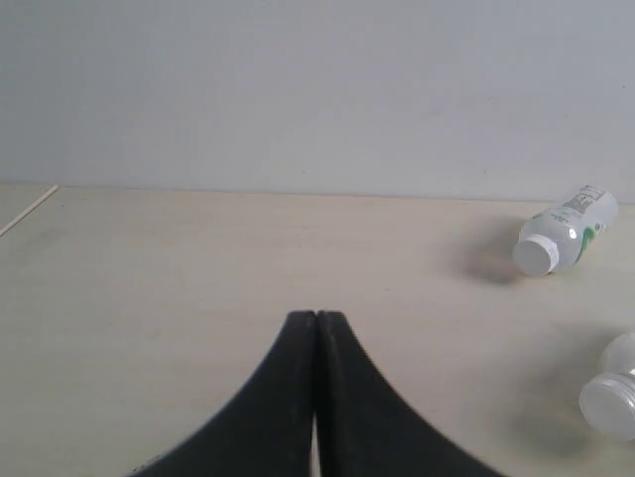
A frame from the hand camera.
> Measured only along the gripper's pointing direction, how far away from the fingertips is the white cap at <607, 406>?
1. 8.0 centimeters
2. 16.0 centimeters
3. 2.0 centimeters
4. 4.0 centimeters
2.
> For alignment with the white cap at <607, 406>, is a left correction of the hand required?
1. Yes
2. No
2.
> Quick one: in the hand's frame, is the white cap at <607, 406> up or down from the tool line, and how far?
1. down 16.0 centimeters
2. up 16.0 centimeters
1.
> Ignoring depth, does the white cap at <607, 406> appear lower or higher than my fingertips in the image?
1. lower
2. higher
1.
